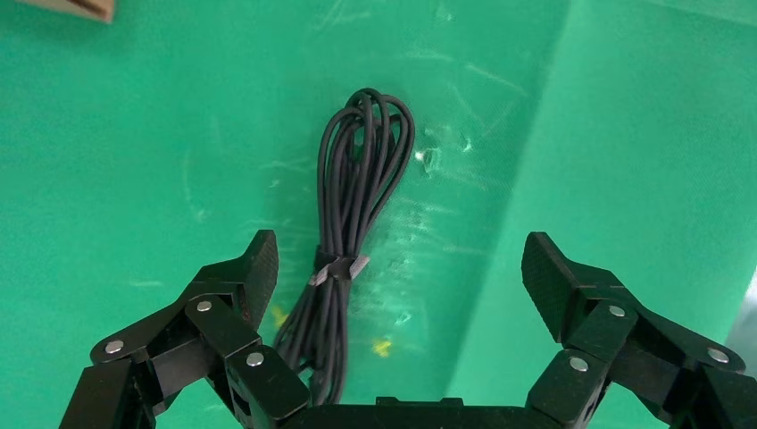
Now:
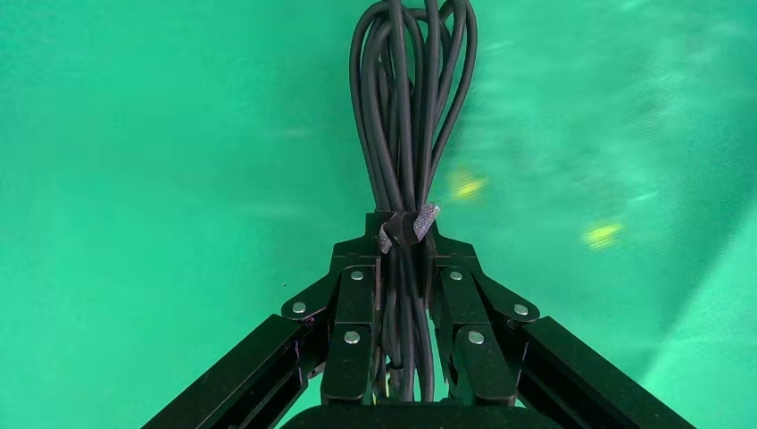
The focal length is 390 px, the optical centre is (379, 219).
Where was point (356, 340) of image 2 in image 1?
on the gripper
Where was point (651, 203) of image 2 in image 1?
[407, 317]
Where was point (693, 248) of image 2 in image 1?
[443, 344]
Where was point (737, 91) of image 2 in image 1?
[439, 240]
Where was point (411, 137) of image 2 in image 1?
moved
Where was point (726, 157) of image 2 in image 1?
[445, 282]
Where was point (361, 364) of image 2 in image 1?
on the gripper
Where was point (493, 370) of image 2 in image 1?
on the gripper
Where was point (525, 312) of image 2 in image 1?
on the gripper
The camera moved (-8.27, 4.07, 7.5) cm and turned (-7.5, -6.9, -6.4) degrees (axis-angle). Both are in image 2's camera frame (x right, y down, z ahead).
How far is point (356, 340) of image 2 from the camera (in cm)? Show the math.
Same point in image 1: it moves with the camera, so can't triangulate
Estimated depth ~ 9.2 cm
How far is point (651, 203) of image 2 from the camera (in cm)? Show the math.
Same point in image 1: (407, 317)
Lens distortion: small
Without the rotation = (407, 317) rotated by (7.5, 6.9, 6.4) degrees = (445, 270)
Disparity in x = 445 - 651 = -206 px
Pixels from centre = 445 - 379 = 66 px
Depth = (focal length * move right - pixels from centre * move ahead) / disparity = (390 * (-8.27) - 66 * 7.5) / (-206) = (-3225.3 - 495) / (-206) = -3720.3 / (-206) = 18.1 cm
